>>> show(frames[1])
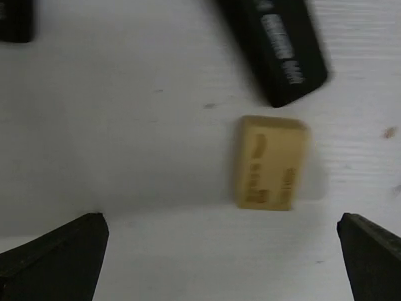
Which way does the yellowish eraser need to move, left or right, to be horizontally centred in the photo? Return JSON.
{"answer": "left"}

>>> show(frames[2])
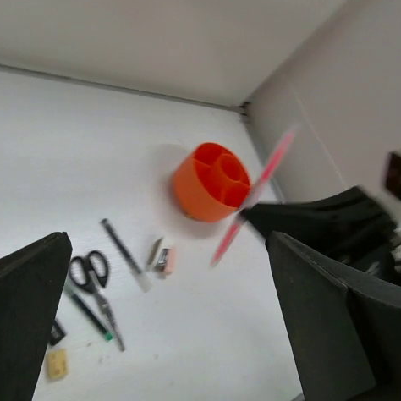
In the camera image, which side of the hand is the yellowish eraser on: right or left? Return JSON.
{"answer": "left"}

